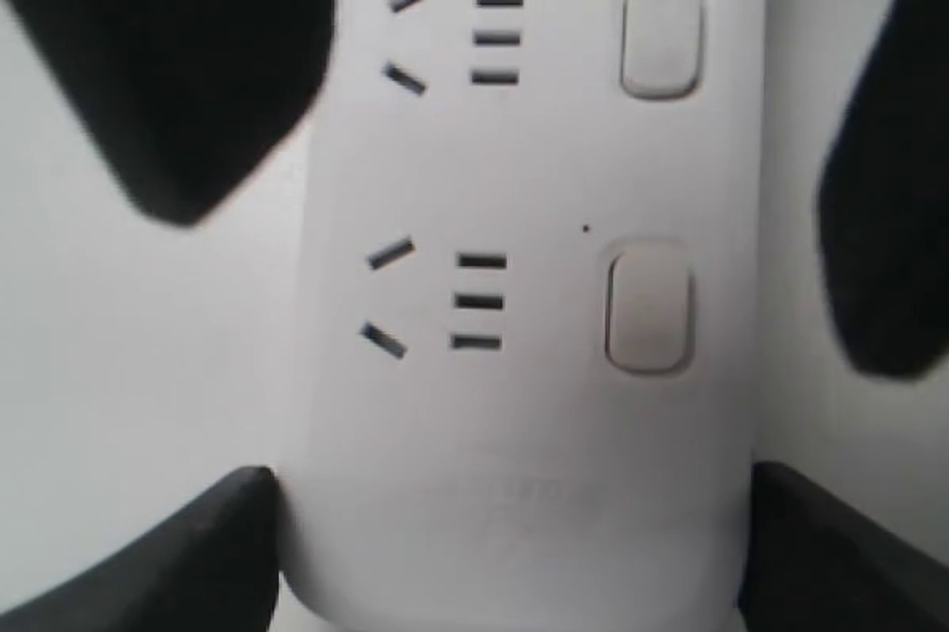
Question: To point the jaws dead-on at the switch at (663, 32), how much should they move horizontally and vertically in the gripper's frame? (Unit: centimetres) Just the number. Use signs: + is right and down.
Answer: (2.3, -7.5)

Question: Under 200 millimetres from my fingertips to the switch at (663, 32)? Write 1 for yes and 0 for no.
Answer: 1

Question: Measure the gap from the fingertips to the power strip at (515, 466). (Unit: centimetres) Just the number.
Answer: 1.7

